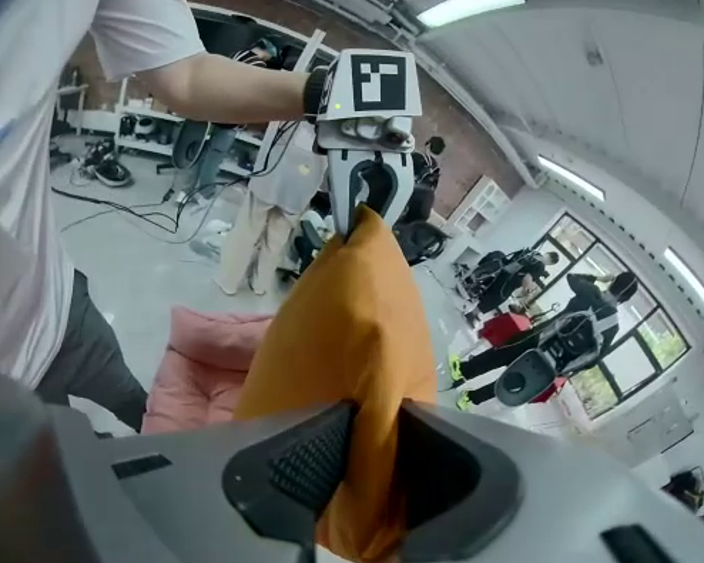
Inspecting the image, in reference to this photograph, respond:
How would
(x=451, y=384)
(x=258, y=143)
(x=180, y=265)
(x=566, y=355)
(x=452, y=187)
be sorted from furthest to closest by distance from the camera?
(x=452, y=187)
(x=258, y=143)
(x=451, y=384)
(x=180, y=265)
(x=566, y=355)

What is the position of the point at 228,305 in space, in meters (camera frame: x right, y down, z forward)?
(-0.849, 0.156, 1.401)

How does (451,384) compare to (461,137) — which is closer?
(451,384)

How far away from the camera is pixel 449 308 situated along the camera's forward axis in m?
2.982

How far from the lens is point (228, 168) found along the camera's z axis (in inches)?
96.99

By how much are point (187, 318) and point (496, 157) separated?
5184 millimetres

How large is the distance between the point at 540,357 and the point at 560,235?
3990mm

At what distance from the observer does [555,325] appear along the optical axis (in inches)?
42.92

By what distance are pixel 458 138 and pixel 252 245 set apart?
12.741ft

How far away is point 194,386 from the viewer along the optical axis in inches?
24.78

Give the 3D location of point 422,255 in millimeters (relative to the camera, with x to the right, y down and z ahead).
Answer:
(353, -133, 1048)

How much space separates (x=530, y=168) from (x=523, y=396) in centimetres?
467.6

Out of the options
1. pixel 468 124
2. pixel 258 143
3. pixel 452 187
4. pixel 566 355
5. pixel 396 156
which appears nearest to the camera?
pixel 396 156

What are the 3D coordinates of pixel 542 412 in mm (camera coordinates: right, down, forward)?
(2666, 1859, 2042)

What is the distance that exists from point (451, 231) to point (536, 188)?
7.817 feet

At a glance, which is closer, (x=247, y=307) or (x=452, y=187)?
(x=247, y=307)

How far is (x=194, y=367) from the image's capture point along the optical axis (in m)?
0.658

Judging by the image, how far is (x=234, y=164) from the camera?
254.0 cm

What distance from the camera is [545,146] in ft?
7.405

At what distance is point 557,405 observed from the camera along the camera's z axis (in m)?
2.291

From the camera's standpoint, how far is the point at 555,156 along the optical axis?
2.274 meters

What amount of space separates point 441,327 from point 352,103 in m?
2.716

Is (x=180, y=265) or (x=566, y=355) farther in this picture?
(x=180, y=265)
